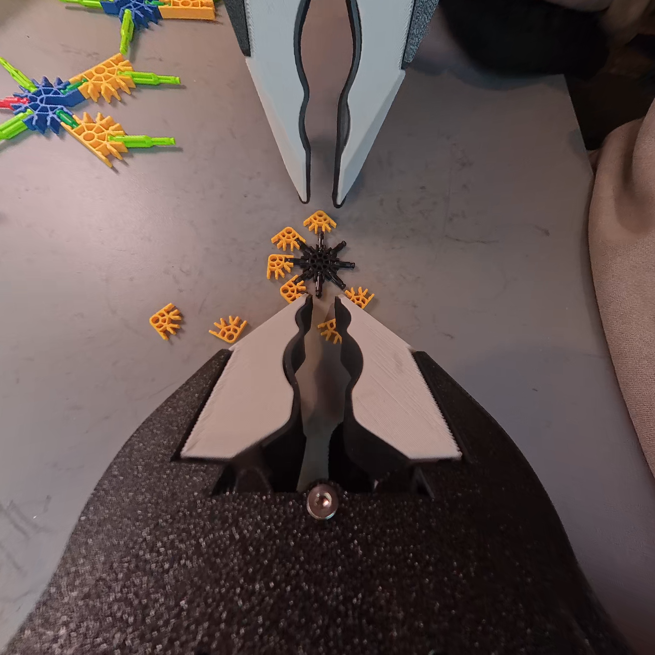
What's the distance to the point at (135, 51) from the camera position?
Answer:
19.1 cm
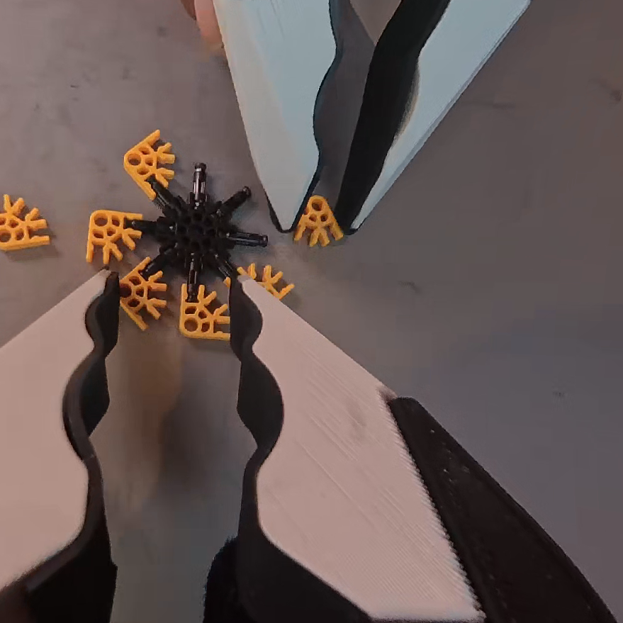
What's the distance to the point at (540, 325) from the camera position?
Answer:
19.7 cm
